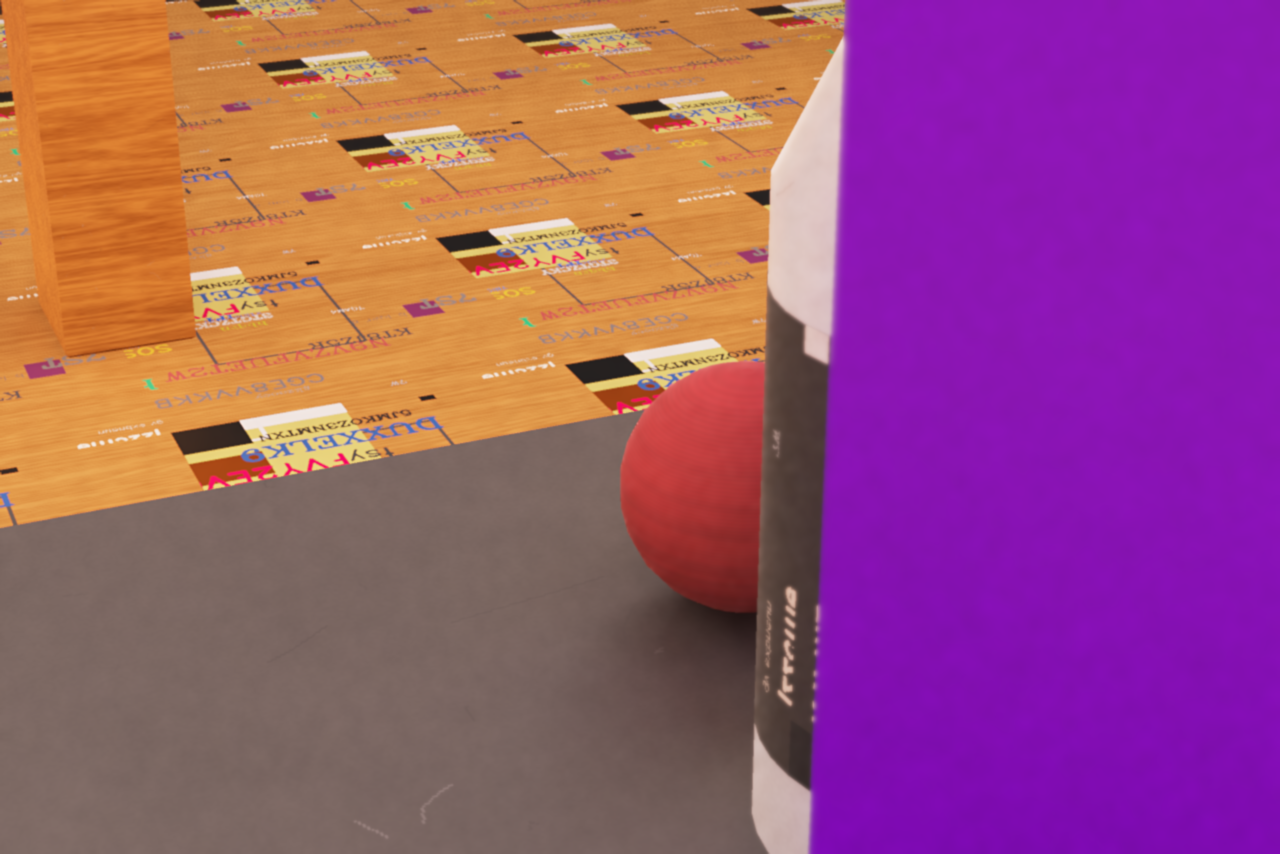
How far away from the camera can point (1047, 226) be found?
15.7 centimetres

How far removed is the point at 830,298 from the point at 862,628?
74mm

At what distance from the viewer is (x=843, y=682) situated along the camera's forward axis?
0.604 feet

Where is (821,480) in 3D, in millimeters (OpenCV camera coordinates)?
(22, 6, 258)

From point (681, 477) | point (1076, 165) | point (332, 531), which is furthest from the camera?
point (332, 531)

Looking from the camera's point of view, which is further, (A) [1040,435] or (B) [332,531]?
(B) [332,531]

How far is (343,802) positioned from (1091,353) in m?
0.170

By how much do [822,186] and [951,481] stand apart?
8.3 cm

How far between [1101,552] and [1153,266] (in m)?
0.024

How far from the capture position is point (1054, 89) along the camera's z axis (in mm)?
153

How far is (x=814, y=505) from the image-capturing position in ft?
0.854

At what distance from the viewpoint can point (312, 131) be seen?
287.8 cm

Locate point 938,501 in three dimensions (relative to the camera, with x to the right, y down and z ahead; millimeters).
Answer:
(24, 6, 171)

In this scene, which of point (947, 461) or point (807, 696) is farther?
point (807, 696)

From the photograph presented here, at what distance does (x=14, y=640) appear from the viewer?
1.112 feet

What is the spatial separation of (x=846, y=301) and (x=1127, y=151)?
1.09 inches

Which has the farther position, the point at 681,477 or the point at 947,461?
the point at 681,477

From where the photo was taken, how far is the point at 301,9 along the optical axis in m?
3.454

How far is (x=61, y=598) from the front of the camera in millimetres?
351

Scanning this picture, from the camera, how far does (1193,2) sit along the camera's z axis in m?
0.144

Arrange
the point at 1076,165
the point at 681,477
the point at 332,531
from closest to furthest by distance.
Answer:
1. the point at 1076,165
2. the point at 681,477
3. the point at 332,531

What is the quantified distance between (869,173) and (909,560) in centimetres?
3.2

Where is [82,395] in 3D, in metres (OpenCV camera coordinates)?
(-0.544, -0.031, 2.112)
